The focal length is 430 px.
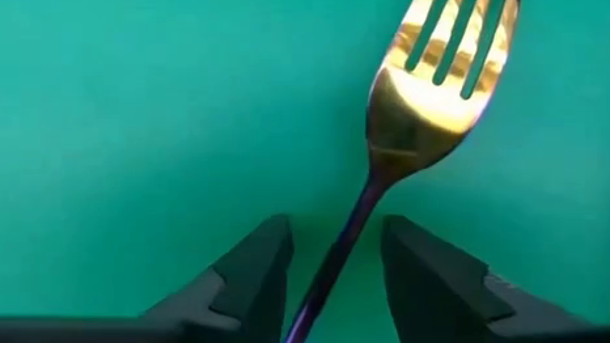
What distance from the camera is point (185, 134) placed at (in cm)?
10.1

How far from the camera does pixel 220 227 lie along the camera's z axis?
0.343ft

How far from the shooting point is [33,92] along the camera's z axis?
0.326ft

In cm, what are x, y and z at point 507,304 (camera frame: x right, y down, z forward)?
(3.0, 2.0, 6.4)

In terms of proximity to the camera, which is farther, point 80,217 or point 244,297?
point 80,217

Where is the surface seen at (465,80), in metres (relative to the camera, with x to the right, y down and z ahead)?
(0.036, -0.021, 0.096)

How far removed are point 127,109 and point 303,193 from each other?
4.7 centimetres

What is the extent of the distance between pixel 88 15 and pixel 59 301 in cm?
7.0

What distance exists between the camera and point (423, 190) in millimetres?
104

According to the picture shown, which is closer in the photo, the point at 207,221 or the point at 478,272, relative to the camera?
the point at 478,272

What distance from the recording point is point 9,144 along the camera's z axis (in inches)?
3.93

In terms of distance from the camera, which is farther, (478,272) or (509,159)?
(509,159)

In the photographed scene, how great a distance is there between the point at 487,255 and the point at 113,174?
9.3 cm

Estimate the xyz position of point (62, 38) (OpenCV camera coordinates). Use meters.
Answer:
(-0.058, -0.032, 0.099)

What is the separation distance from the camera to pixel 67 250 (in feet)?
0.337

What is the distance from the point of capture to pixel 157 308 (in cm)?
5.9

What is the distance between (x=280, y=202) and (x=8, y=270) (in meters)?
0.069

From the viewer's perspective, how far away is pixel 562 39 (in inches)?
4.04

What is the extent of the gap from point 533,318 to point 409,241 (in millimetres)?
32

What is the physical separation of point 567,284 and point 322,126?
72 mm

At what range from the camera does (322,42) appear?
103 millimetres
